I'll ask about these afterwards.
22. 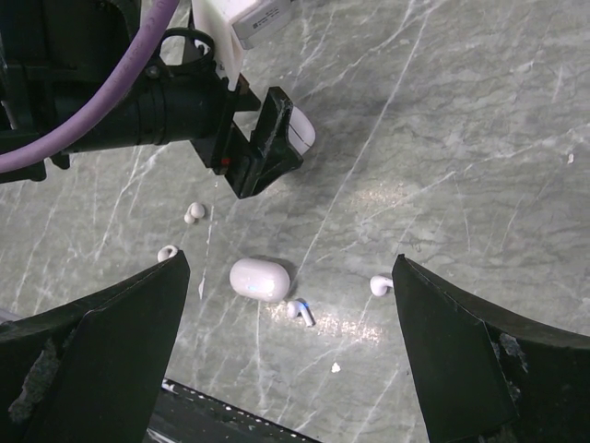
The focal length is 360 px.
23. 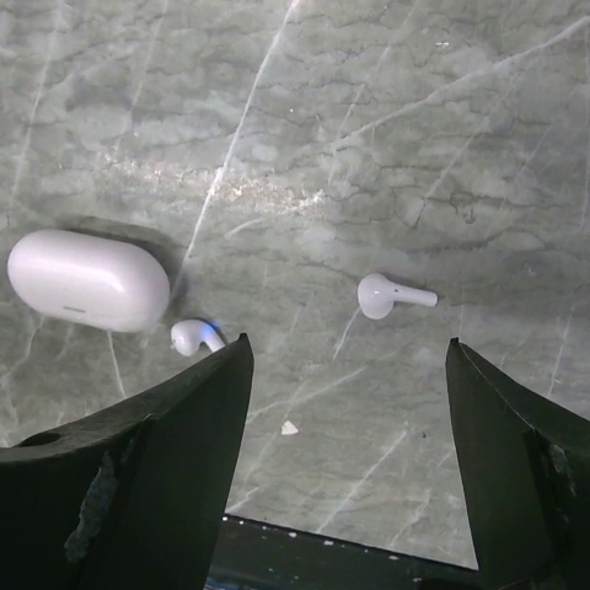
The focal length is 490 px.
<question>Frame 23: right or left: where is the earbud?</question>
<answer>Left.</answer>
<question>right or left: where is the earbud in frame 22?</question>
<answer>Left.</answer>
